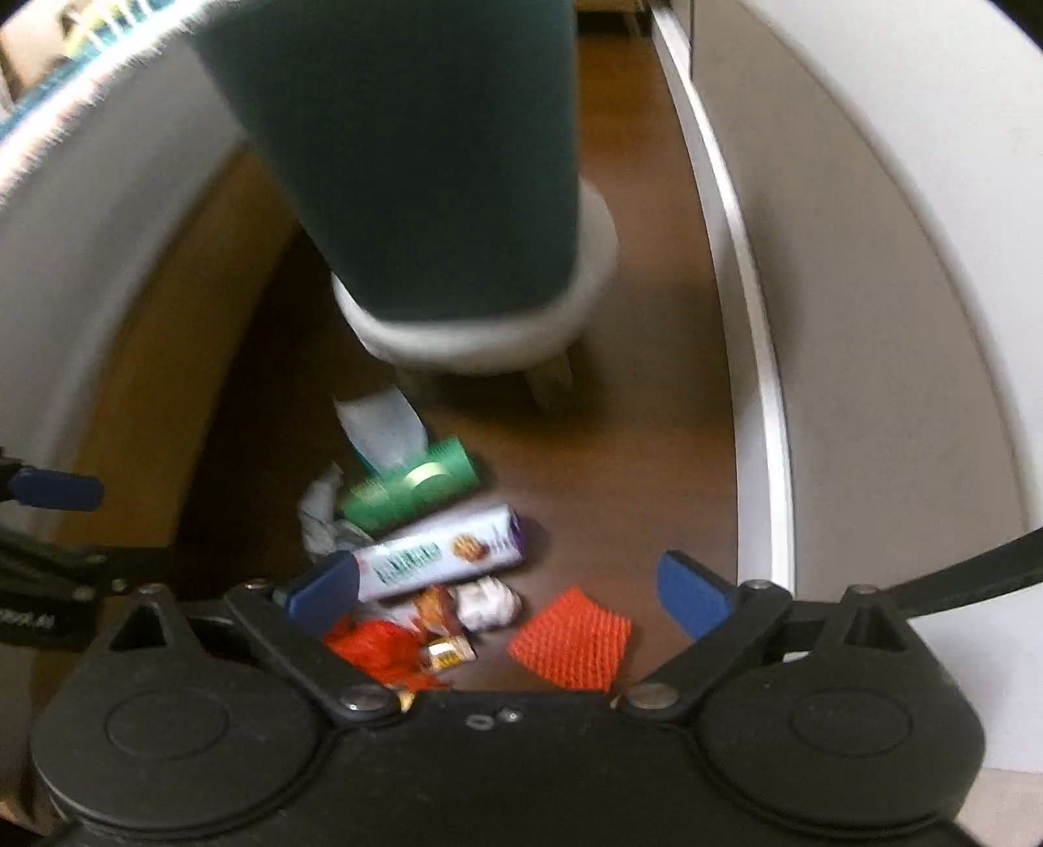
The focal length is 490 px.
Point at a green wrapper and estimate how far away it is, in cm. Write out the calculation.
Position in the image: (385, 501)
Endpoints: (348, 521), (471, 458)
Size in the image = √((471 - 348)² + (521 - 458)²) = 138 px
Real size ≈ 14.2 cm
Depth = focal length · real size / size in the image = 490 · 14.2 / 138 = 50.4 cm
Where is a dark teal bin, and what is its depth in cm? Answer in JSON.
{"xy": [414, 130], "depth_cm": 21.5}
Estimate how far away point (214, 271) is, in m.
0.38
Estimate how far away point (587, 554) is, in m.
0.48
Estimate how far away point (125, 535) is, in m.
0.28
